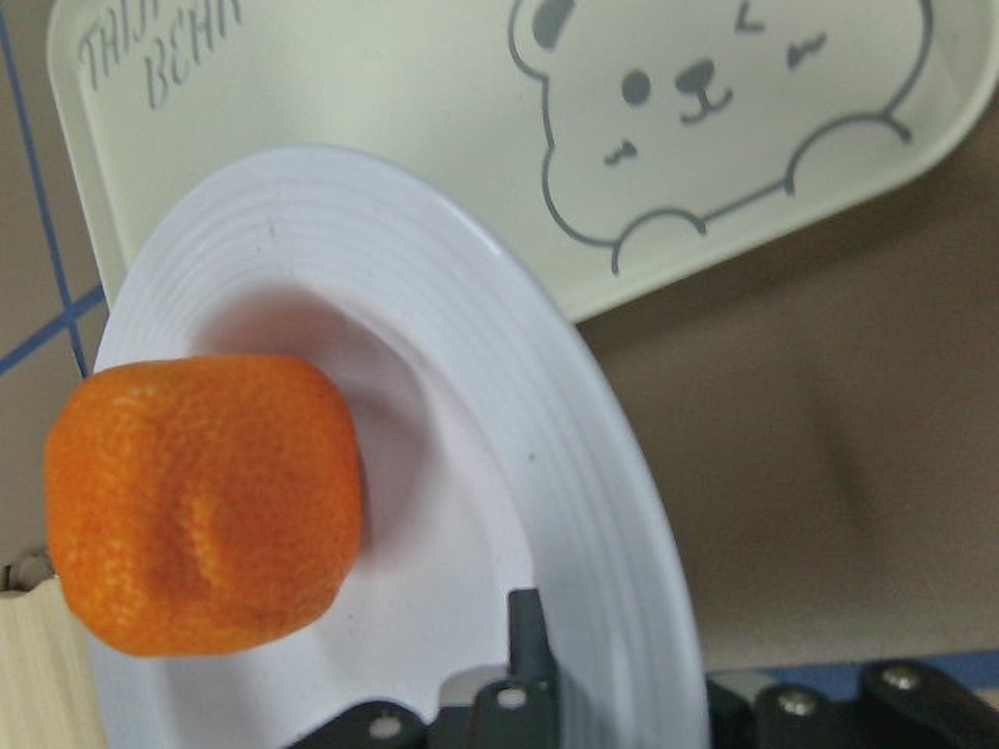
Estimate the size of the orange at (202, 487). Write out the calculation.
Physical size ≈ 6.8 cm
Endpoints: (194, 357), (213, 653)
Apparent size = sqrt((213 - 194)^2 + (653 - 357)^2) = 297 px
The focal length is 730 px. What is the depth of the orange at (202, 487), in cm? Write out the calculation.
Depth = focal length * physical size / apparent size = 730 * 6.8 / 297 = 16.7 cm
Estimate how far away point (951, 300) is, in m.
0.18
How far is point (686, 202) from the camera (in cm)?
21.7
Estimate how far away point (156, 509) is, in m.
0.15
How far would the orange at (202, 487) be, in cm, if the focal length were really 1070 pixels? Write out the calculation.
Depth = focal length * physical size / apparent size = 1070 * 6.8 / 297 = 24.5 cm
